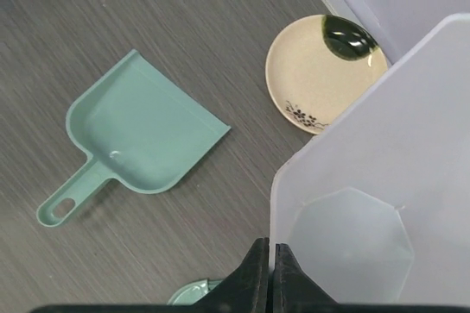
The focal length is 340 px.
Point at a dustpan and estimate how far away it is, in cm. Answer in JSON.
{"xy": [141, 131], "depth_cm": 38.6}
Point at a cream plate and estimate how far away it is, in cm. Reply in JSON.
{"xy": [325, 60], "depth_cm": 41.6}
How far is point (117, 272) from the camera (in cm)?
37.0
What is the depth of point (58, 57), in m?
0.382
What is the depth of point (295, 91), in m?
0.405
